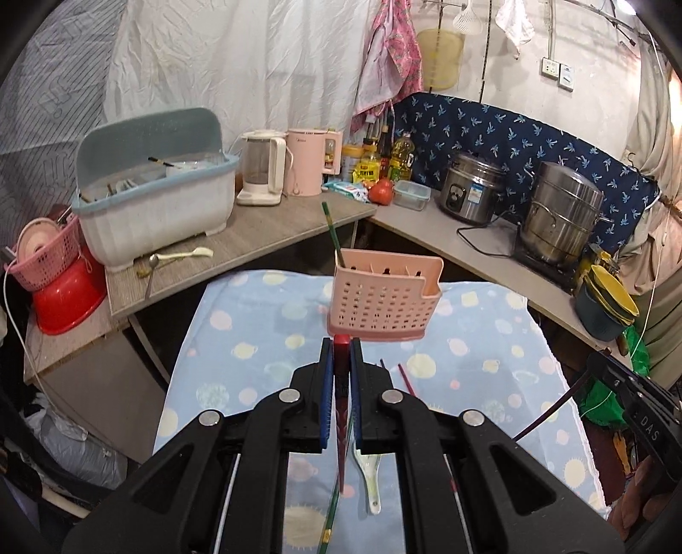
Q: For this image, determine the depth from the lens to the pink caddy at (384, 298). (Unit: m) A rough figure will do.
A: The camera is 0.41 m from the pink caddy at (384, 298).
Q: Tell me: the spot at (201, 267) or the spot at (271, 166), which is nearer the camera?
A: The spot at (201, 267), by the look of it.
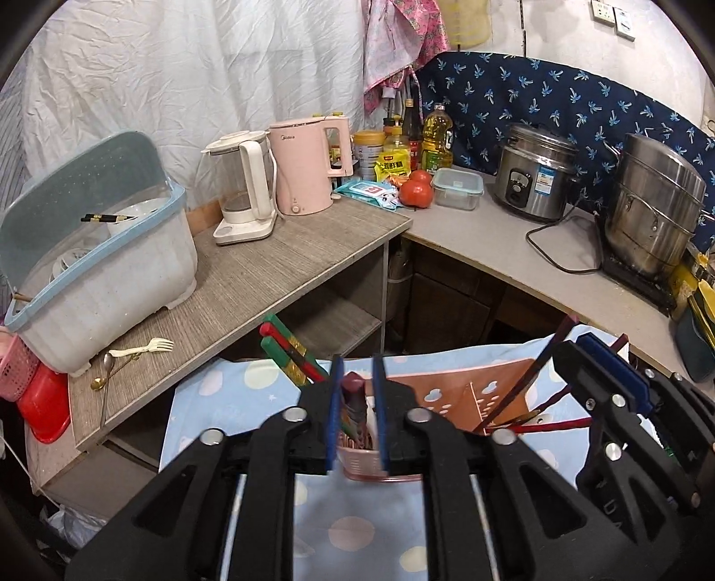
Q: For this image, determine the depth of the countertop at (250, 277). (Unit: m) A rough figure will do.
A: The camera is 0.47 m from the countertop at (250, 277).
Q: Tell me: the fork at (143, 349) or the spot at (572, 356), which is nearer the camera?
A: The spot at (572, 356), by the look of it.
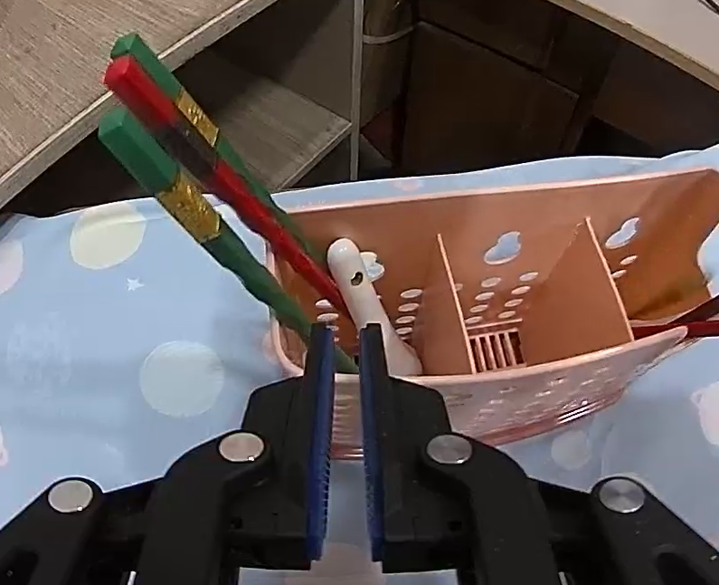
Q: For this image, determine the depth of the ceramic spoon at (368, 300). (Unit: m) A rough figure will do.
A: The camera is 0.21 m from the ceramic spoon at (368, 300).
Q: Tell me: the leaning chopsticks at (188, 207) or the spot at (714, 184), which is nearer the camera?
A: The leaning chopsticks at (188, 207), by the look of it.
